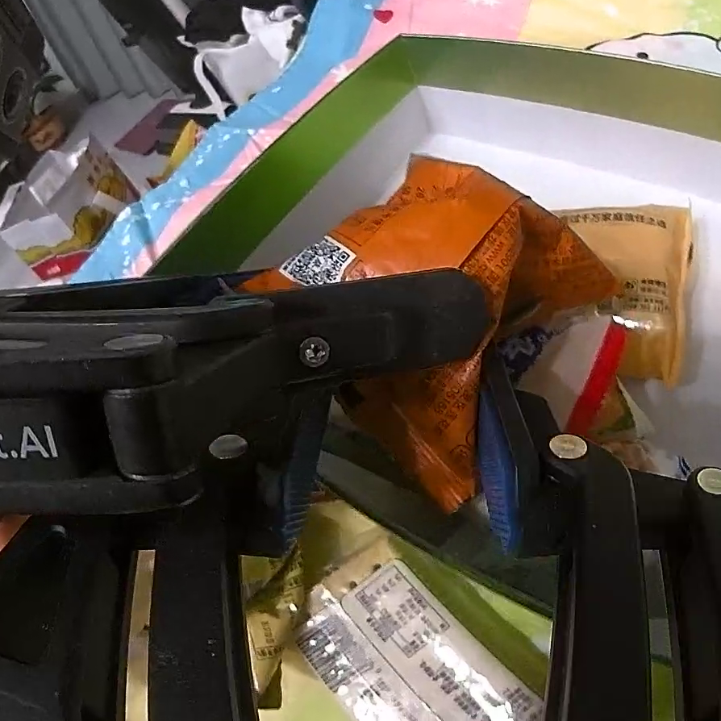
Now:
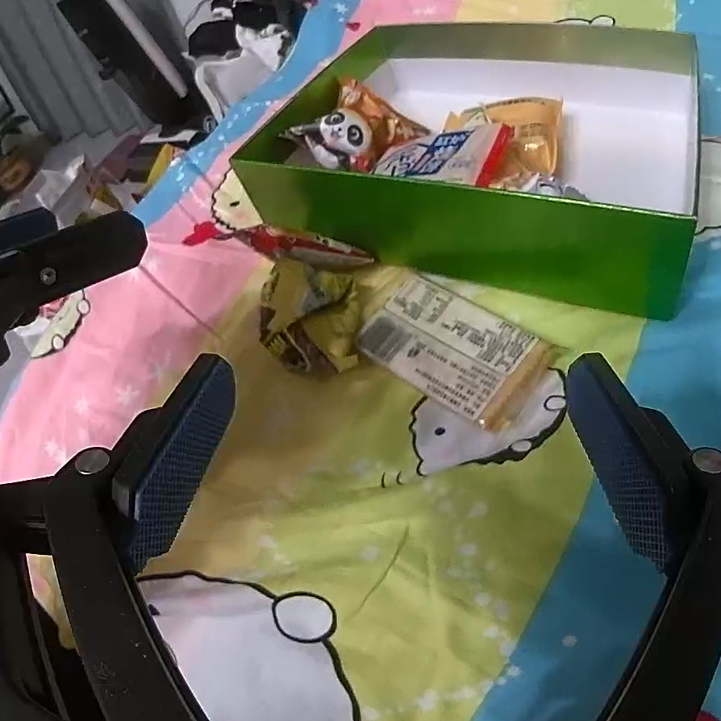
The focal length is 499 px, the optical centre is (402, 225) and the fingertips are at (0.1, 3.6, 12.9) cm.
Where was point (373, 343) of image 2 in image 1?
[317, 652]
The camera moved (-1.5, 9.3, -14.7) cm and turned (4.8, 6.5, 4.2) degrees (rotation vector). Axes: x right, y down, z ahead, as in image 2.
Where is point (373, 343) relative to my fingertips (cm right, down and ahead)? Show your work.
Same point in image 1: (317, 652)
Lens distortion: too large to triangulate
Depth ≈ 24.9 cm
Right of the camera = (x - centre x) × depth / focal length = (373 - 402) × 24.9 / 499 = -1.4 cm
Down from the camera = (y - centre y) × depth / focal length = (343 - 225) × 24.9 / 499 = 5.9 cm
Offset = (right, down, depth) - fingertips = (-1.4, 5.9, 24.9) - (0.1, 3.6, 12.9) = (-1.5, 2.3, 12.0) cm
Between the fingers? no
